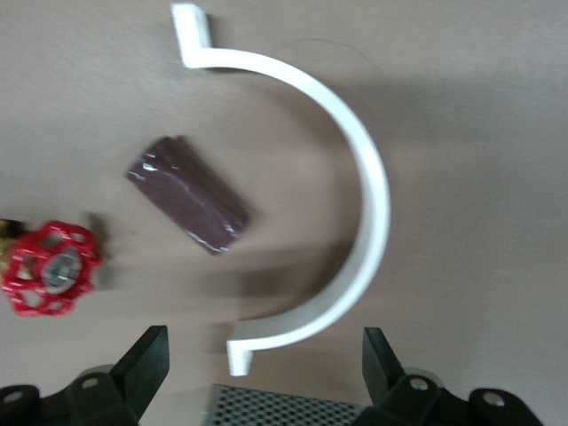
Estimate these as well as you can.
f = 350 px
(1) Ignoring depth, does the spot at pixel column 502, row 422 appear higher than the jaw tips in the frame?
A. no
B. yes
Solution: A. no
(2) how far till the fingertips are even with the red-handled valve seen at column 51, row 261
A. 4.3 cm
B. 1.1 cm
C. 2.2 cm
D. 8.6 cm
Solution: B. 1.1 cm
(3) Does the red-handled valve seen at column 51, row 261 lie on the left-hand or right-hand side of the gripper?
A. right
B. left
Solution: B. left
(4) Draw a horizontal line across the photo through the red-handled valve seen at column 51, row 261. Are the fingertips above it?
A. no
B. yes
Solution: A. no
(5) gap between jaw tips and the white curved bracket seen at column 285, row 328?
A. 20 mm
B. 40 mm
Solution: B. 40 mm
